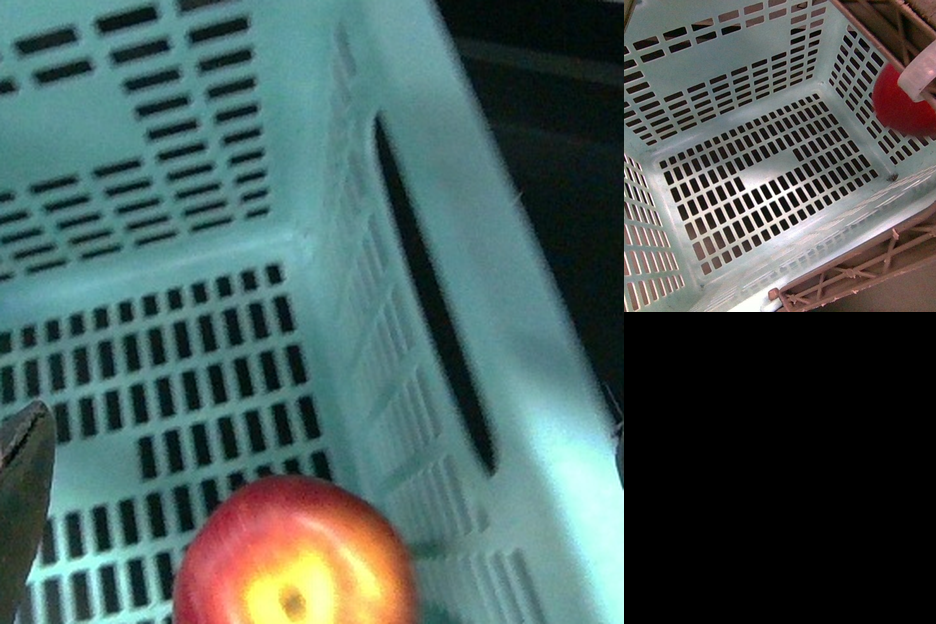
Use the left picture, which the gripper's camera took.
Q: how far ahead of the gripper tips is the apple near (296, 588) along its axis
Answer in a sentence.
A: To be level with the apple near (296, 588), the gripper must still advance 58mm.
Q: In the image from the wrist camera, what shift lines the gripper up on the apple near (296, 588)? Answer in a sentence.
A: Getting the TCP in line with the apple near (296, 588) takes 2mm to the left and 119mm down.
